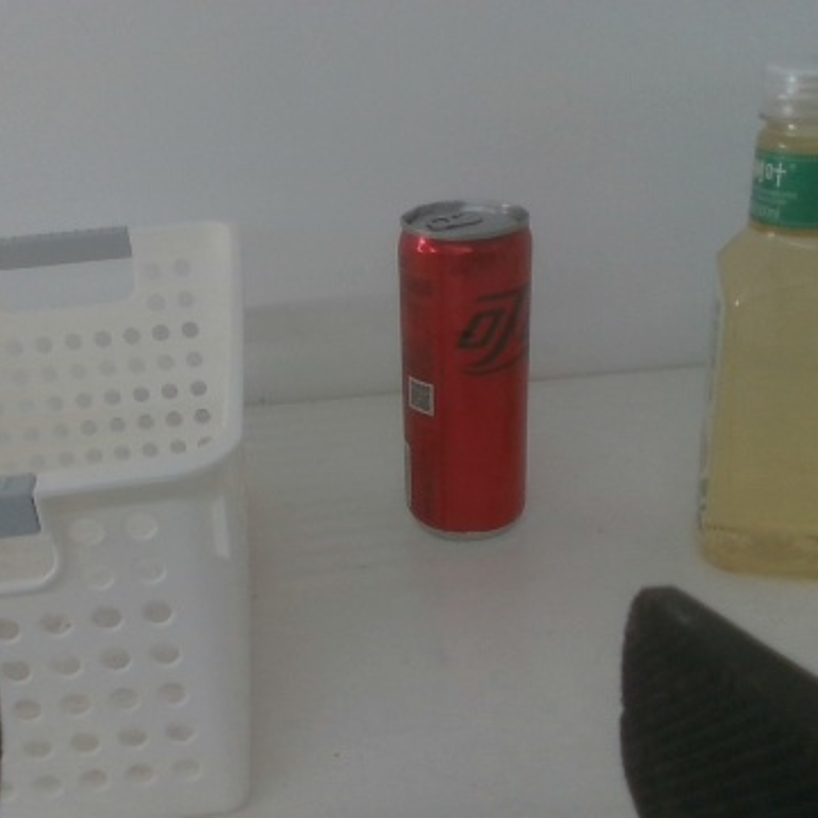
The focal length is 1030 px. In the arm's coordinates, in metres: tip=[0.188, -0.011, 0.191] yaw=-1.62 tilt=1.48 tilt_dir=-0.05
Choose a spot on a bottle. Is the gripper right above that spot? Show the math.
Bottle: at (805, 264)
Spot straight below the gripper: below the image
Error right in the image: about 0.188 m
Error up in the image: about 0.267 m
Image right, in the arm's axes = (cos(yaw), sin(yaw)) = (cos(-1.62), sin(-1.62)) = (-0.049, -0.999)
Image up, in the arm's axes = (-sin(yaw), cos(yaw)) = (0.999, -0.049)
Move = error right * image right + error up * image up = 0.188 * (-0.049, -0.999) + 0.267 * (0.999, -0.049) = (0.258, -0.201) m
New position = tip + move = (0.188, -0.011) + (0.258, -0.201) = (0.446, -0.212) m
Distance to move = sqrt(0.258^2 + (-0.201)^2) = 0.327 m
Lined up (within 0.02 m)? 0.327 >= 0.02, so no
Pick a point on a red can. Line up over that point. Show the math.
Red can: at (466, 237)
Spot straight below the gripper: below the image
Error right in the image: about 0.071 m
Error up in the image: about 0.304 m
Image right, in the arm's axes = (cos(yaw), sin(yaw)) = (cos(-1.62), sin(-1.62)) = (-0.049, -0.999)
Image up, in the arm's axes = (-sin(yaw), cos(yaw)) = (0.999, -0.049)
Move = error right * image right + error up * image up = 0.071 * (-0.049, -0.999) + 0.304 * (0.999, -0.049) = (0.300, -0.086) m
New position = tip + move = (0.188, -0.011) + (0.300, -0.086) = (0.488, -0.097) m
Distance to move = sqrt(0.300^2 + (-0.086)^2) = 0.312 m
Lined up already (within 0.02 m)? 0.312 >= 0.02, so no
